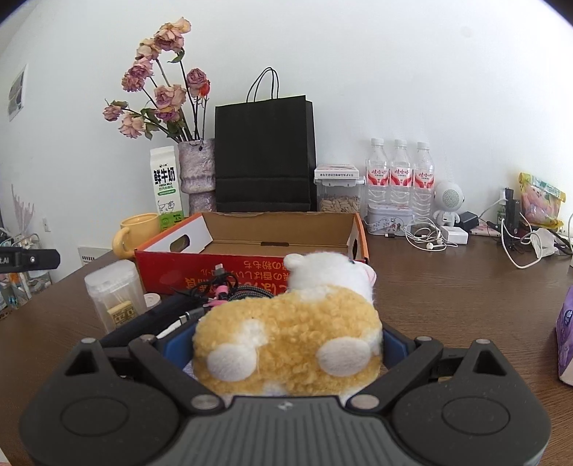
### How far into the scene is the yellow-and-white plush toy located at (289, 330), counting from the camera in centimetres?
10.4cm

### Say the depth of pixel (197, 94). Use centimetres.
58.4cm

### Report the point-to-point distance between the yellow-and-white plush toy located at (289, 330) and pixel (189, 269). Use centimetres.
27.6cm

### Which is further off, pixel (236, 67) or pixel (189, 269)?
Pixel (236, 67)

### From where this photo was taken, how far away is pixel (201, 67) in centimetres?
71.9cm

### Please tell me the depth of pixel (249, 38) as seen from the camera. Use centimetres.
66.0cm

